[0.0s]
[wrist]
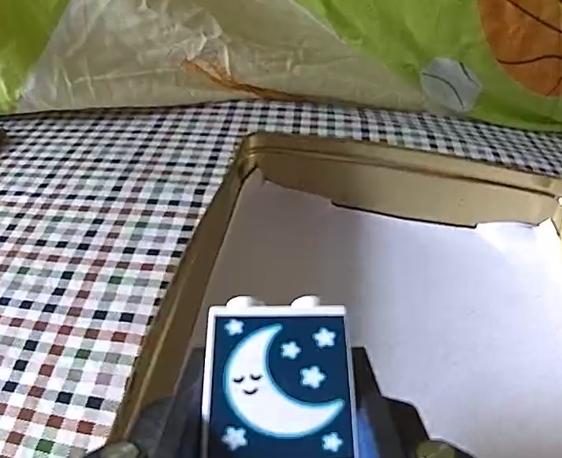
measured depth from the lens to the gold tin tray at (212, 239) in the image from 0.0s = 22.3 centimeters
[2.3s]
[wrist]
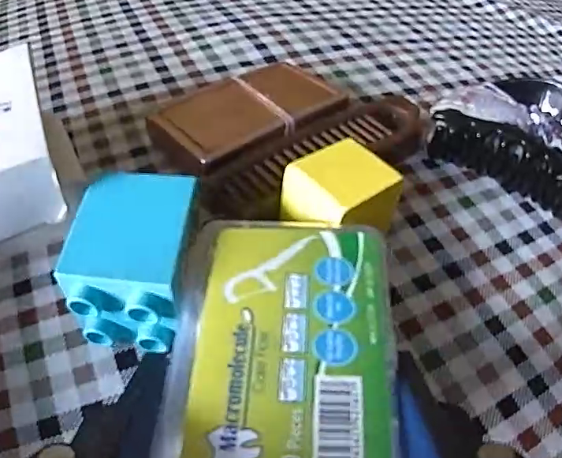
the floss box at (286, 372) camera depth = 10.1 centimeters
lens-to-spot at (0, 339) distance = 12.8 centimeters
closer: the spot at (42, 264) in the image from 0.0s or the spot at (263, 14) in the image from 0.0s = the spot at (42, 264) in the image from 0.0s
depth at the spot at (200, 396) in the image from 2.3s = 9.7 centimeters
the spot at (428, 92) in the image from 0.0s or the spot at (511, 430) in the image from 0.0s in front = the spot at (511, 430) in the image from 0.0s
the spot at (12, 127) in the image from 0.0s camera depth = 37.1 centimeters
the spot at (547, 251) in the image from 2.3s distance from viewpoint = 16.8 centimeters
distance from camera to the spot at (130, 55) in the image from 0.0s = 36.4 centimeters
